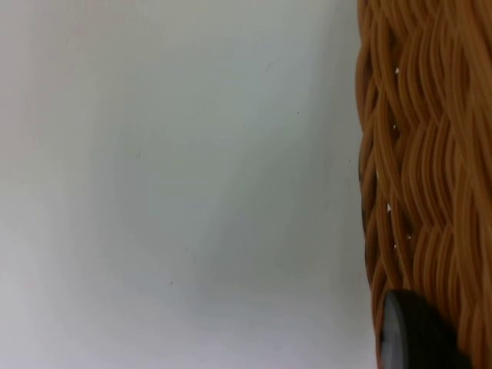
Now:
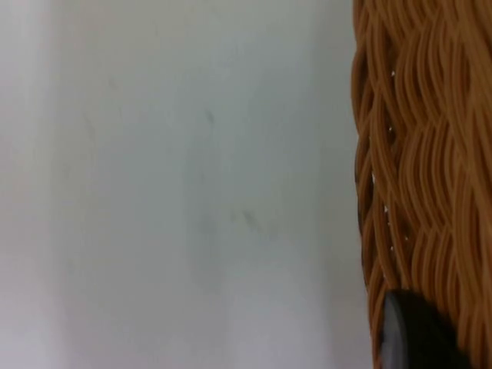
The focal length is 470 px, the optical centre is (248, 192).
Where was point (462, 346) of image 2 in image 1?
on the gripper
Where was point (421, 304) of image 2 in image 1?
on the gripper
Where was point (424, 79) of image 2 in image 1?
moved
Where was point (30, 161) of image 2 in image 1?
[308, 194]
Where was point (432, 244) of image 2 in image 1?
moved
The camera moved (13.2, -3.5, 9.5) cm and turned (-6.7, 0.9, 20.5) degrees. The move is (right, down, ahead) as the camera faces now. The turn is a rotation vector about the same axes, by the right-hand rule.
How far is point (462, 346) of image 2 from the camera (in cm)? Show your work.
Match in image 1: it moves with the camera, so can't triangulate
Depth by eye ~ 11.0 cm
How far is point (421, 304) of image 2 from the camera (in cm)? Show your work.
Match in image 1: it moves with the camera, so can't triangulate
Depth by eye ~ 12.8 cm
